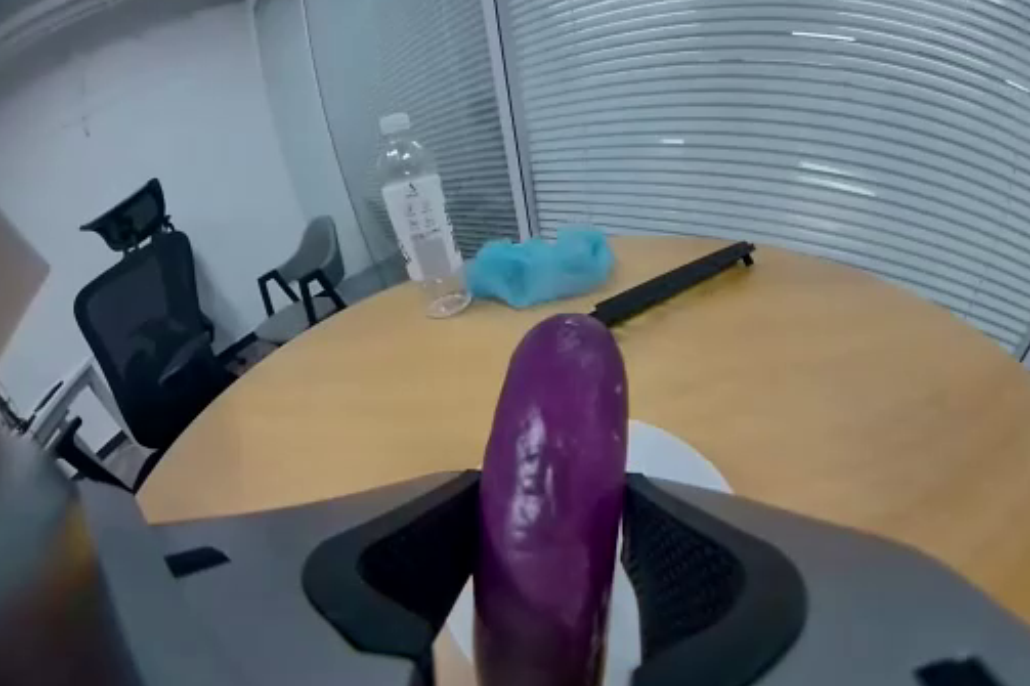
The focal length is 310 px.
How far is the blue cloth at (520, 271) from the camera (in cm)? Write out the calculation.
Actual size ≈ 19.4 cm
Endpoints: (465, 281), (612, 257)
Size in the image = sqrt((612 - 465)^2 + (281 - 257)^2) = 149 px
Depth = focal length * actual size / size in the image = 310 * 19.4 / 149 = 40.4 cm
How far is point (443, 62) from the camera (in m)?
0.64
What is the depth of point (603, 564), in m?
0.07
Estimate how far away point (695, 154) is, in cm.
47.2
